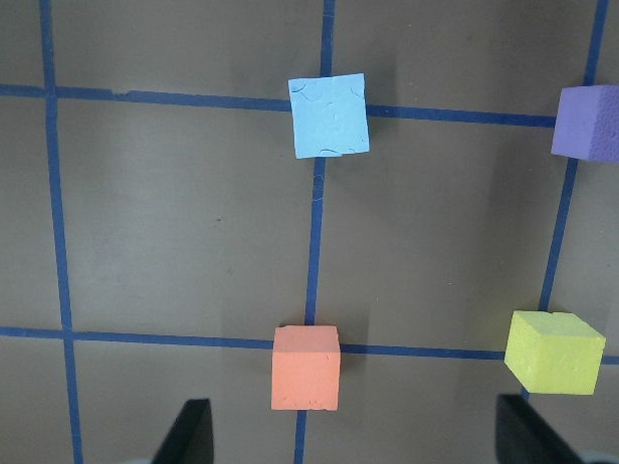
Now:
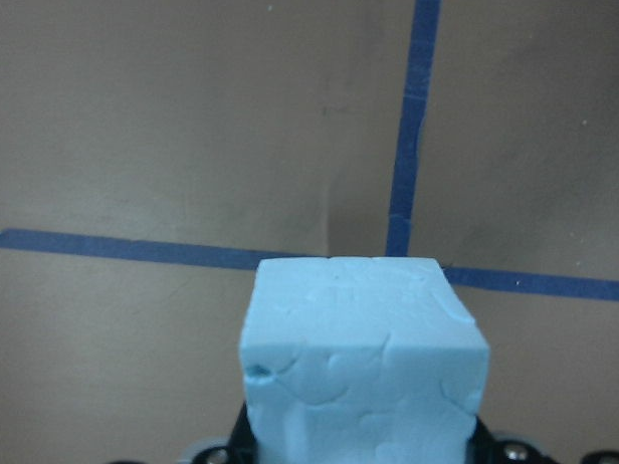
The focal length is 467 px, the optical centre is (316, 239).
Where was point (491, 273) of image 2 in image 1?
[373, 106]
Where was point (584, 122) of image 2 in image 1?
[409, 25]
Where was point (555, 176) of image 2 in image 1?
[398, 53]
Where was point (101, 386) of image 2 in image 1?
[175, 179]
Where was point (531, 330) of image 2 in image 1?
[396, 138]
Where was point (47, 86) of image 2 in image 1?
[153, 16]
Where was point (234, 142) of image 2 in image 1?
[242, 41]
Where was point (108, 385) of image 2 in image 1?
[178, 178]
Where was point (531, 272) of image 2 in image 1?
[392, 105]
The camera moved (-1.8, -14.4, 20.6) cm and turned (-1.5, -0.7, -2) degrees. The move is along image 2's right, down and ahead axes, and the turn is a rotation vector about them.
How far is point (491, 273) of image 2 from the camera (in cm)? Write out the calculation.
Same point in image 1: (373, 106)
Lens distortion: small
Corrected for the turn = (373, 106) rotated by (1.5, 0.7, 2) degrees = (384, 95)
Shift in y = 95 − 273 = -178 px
Pixels from centre = 95 − 239 = -144 px
Depth = (focal length × move down − pixels from centre × move ahead) / shift = (467 × (-14.4) − (-144) × 20.6) / (-178) = (-6724.8 − (-2966.4)) / (-178) = -3758.4 / (-178) = 21.1 cm
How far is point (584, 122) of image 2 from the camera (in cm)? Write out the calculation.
Same point in image 1: (409, 25)
Lens distortion: small
Corrected for the turn = (409, 25) rotated by (1.5, 0.7, 2) degrees = (424, 13)
Shift in x = 424 − 584 = -160 px
Pixels from centre = 424 − 316 = 108 px
Depth = (focal length × move right − pixels from centre × move ahead) / shift = (467 × (-1.8) − 108 × 20.6) / (-160) = (-840.6 − 2224.8) / (-160) = -3065.4 / (-160) = 19.2 cm
